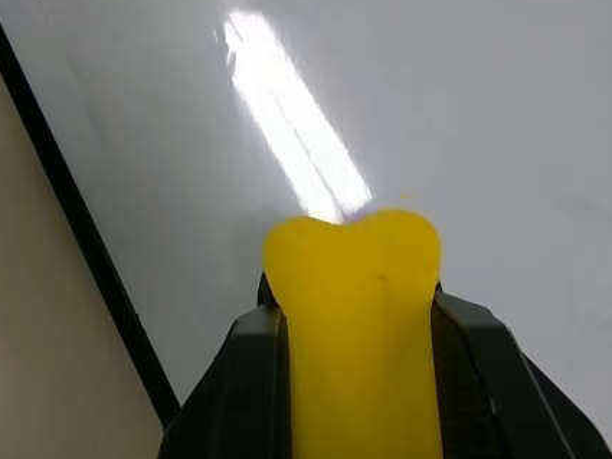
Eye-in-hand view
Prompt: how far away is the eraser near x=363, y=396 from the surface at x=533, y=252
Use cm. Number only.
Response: 5.7

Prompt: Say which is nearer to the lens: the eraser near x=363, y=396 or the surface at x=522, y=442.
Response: surface at x=522, y=442

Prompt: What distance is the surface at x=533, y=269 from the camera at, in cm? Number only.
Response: 11.9

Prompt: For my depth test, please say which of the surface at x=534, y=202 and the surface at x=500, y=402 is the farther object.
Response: surface at x=534, y=202

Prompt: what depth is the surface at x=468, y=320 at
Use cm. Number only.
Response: 8.1

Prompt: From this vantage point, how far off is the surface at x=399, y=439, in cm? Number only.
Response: 8.1

